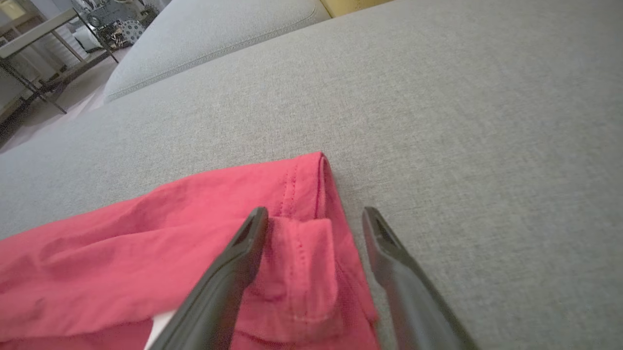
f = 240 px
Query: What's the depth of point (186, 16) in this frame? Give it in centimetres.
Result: 59.1 cm.
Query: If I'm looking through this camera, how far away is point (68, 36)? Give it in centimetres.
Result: 223.6 cm.
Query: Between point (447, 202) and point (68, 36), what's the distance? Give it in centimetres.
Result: 365.6 cm.
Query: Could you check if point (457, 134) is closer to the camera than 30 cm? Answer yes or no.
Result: Yes.
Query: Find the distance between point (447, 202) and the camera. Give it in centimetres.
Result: 12.0 cm.
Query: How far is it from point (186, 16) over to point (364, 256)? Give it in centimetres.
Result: 76.4 cm.
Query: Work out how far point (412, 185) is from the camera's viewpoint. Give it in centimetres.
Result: 13.0 cm.
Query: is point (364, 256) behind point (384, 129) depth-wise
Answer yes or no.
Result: No.
